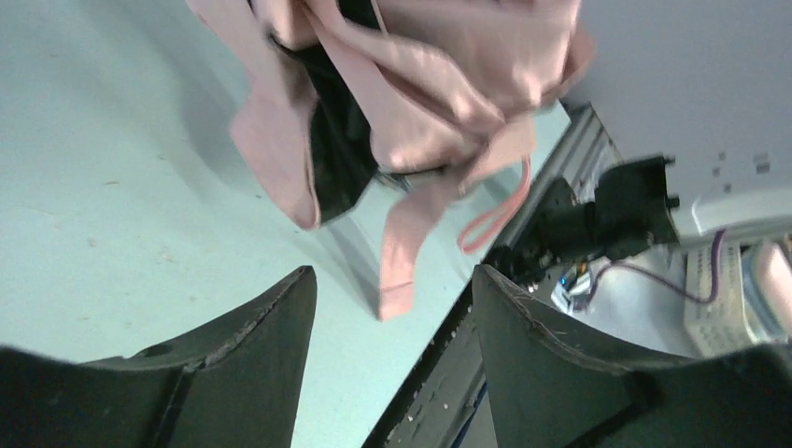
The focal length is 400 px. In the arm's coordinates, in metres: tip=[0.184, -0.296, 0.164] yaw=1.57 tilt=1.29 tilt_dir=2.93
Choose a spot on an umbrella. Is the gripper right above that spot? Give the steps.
Umbrella: at (420, 93)
Where the gripper would land: (257, 318)
Gap right in the picture: about 0.002 m
Gap up in the picture: about 0.072 m
Picture right, in the arm's axes = (cos(yaw), sin(yaw)) = (cos(1.57), sin(1.57)) = (0.001, 1.000)
Picture up, in the arm's axes = (-sin(yaw), cos(yaw)) = (-1.000, 0.001)
Move = gap right * picture right + gap up * picture up = 0.002 * (0.001, 1.000) + 0.072 * (-1.000, 0.001) = (-0.072, 0.002) m
Target = tip + move = (0.184, -0.296) + (-0.072, 0.002) = (0.112, -0.294) m
Distance to move = sqrt((-0.072)^2 + 0.002^2) = 0.072 m
Lined up (within 0.02 m)? 0.072 >= 0.02, so no
